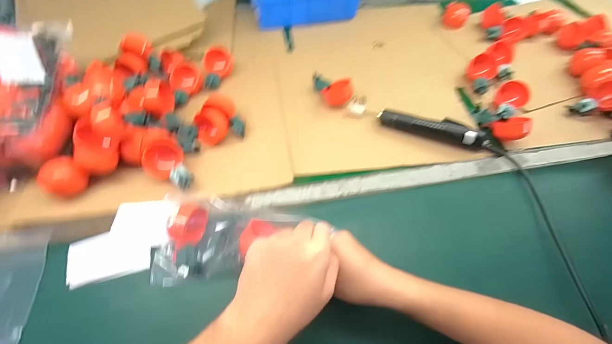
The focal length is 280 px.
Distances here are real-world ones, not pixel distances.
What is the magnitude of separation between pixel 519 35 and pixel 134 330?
1.043 m

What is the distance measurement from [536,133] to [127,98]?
90.9 cm

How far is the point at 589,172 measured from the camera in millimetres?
571

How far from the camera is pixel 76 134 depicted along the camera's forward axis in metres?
0.449

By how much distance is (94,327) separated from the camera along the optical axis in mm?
390

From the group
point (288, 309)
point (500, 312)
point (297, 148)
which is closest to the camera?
point (288, 309)

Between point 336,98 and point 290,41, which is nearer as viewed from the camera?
point 336,98

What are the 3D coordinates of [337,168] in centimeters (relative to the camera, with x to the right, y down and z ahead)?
(5.9, -0.7, 52.1)

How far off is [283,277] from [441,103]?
0.576m

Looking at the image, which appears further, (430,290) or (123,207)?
(123,207)

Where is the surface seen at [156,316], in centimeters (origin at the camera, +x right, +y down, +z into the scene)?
(-21.2, 20.6, 39.8)

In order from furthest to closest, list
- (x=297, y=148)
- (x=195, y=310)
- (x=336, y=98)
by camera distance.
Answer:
(x=336, y=98)
(x=297, y=148)
(x=195, y=310)

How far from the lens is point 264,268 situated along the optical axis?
269 mm

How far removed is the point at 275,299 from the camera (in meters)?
0.257

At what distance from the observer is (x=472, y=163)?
1.718 feet

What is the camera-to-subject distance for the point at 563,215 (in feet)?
2.082

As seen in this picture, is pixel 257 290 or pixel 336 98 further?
pixel 336 98

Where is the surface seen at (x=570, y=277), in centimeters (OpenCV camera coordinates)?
(38.0, 15.2, 40.0)

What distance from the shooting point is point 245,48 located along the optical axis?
725mm

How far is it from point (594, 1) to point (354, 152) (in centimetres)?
106.6

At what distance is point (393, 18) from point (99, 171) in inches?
32.50

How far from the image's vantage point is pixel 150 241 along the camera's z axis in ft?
1.430

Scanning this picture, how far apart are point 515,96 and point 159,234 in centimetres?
76.2
